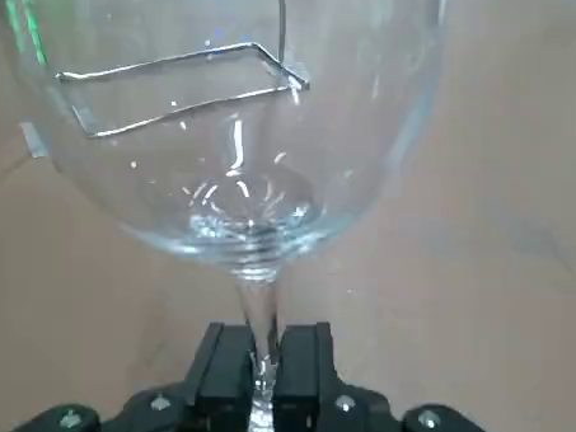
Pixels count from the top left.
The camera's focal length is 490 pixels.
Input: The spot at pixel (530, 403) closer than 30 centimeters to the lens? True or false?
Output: True.
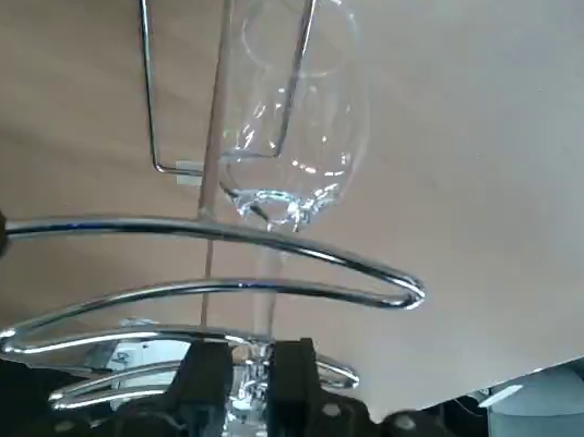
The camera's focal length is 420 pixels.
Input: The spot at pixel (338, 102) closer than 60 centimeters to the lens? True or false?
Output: True.
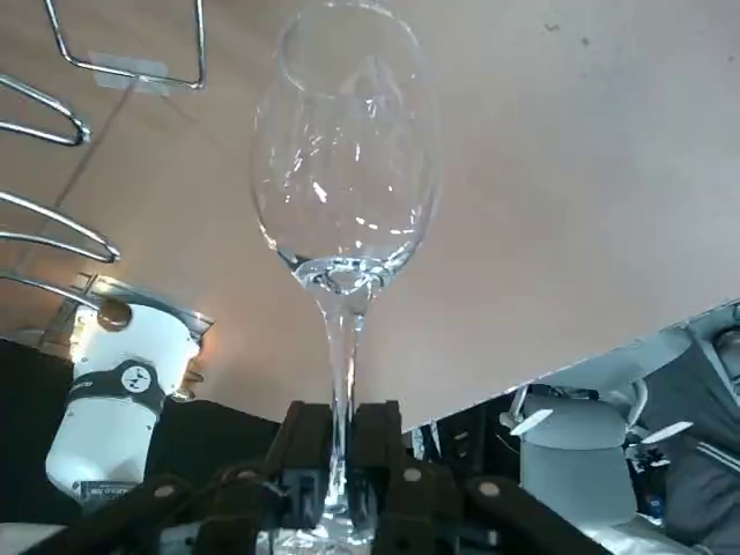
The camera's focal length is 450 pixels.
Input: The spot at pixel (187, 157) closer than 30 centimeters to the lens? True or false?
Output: False.
